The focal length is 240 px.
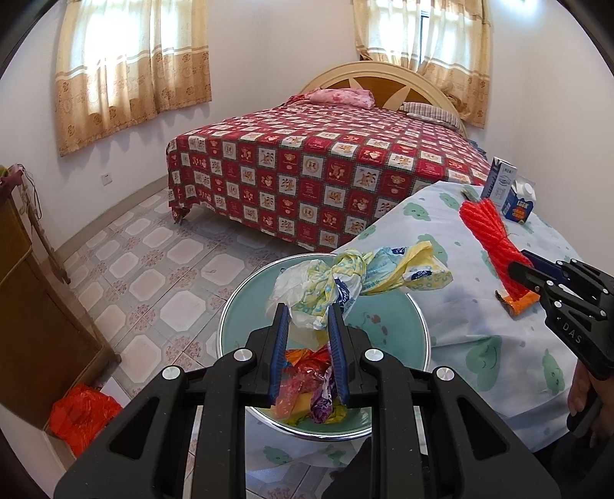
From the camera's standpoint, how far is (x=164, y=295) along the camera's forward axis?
0.96 meters

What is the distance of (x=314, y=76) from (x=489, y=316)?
294.0cm

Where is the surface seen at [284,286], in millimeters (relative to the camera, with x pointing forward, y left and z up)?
(144, 14, -21)

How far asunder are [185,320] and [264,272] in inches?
31.56

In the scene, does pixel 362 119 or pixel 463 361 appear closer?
pixel 463 361

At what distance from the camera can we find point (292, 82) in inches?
92.80

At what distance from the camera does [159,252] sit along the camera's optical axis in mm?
1190

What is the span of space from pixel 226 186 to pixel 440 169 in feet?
2.96

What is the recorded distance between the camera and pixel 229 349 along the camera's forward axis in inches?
8.54

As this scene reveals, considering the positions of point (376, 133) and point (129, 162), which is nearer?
point (376, 133)

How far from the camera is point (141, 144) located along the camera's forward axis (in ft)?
4.79

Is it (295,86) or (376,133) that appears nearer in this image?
(376,133)

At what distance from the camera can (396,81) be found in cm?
187.7

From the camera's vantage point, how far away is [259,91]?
2.45 m

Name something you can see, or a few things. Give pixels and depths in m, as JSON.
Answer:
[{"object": "basin", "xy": [403, 323], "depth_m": 0.261}, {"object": "knotted plastic bag", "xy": [361, 276], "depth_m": 0.149}]

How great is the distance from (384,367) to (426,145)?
1.08 meters

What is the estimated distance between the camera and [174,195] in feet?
3.98

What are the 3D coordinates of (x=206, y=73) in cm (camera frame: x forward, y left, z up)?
(163.0, 97.0, 171.4)
